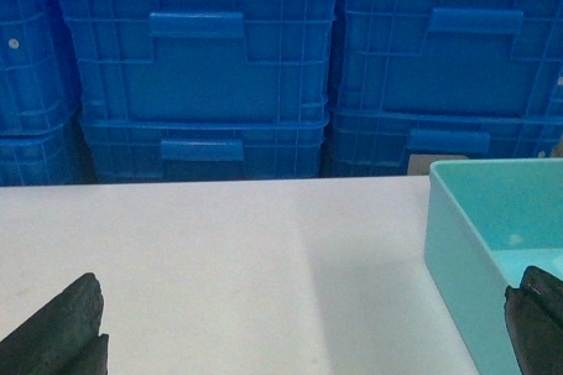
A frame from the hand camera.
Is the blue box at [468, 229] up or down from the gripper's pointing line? down
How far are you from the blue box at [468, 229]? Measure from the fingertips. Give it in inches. 11.6
